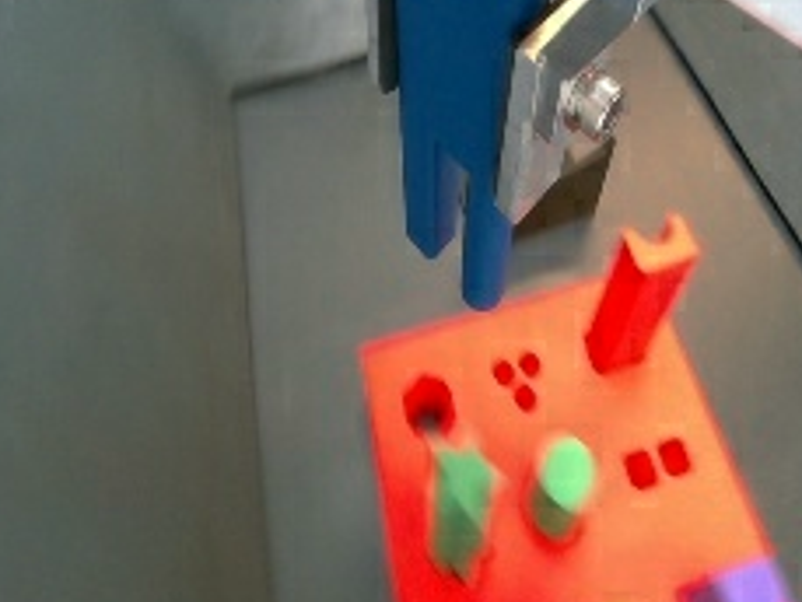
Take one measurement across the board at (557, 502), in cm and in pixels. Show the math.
True size ≈ 23.4 cm
Edge pixels: (385, 554), (727, 451)
Size in pixels = sqrt((727 - 385)^2 + (554 - 451)^2) = 357 px
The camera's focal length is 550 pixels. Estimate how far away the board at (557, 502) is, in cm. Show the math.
Depth = focal length * true size / size in pixels = 550 * 23.4 / 357 = 36.1 cm
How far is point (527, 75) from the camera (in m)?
0.109
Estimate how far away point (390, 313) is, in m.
0.476
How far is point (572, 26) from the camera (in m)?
0.107
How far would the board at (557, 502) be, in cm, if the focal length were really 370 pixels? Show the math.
Depth = focal length * true size / size in pixels = 370 * 23.4 / 357 = 24.3 cm
